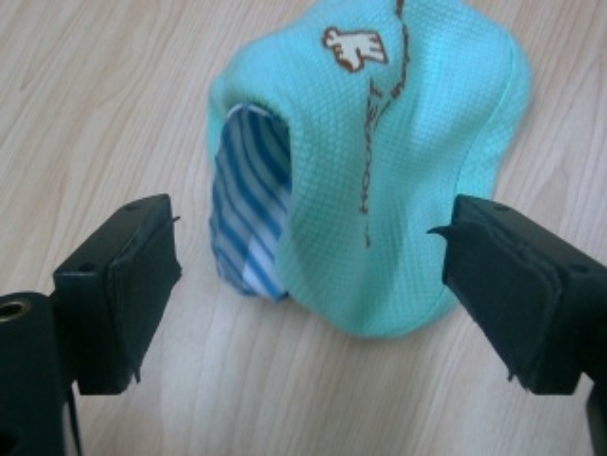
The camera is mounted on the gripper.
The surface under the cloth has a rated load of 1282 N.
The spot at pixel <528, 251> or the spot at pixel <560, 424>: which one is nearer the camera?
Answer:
the spot at pixel <528, 251>
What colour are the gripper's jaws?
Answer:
Black or very dark
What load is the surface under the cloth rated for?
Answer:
The surface is rated for a load of 1282 N.
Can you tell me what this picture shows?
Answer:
A teal textured cloth item with an animal motif and stitched lettering lies on a wood-grain surface with a blue and white striped fabric at its side, between two dark gripper jaws.
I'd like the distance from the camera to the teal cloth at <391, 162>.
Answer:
6.6 inches
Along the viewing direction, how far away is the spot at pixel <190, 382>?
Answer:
7.2 inches
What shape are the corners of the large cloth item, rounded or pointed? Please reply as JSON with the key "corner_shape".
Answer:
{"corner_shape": "rounded"}
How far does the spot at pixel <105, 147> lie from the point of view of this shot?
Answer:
8.7 inches
